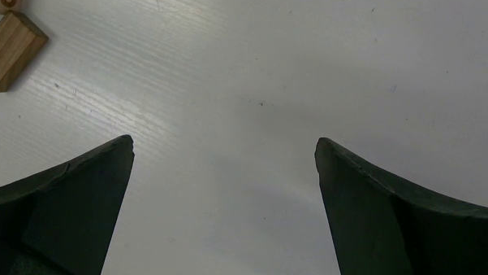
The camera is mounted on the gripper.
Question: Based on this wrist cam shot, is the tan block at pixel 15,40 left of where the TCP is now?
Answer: yes

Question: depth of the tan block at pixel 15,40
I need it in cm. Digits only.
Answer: 23.9

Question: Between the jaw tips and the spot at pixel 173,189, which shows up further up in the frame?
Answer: the jaw tips

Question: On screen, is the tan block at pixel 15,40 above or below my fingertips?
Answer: above

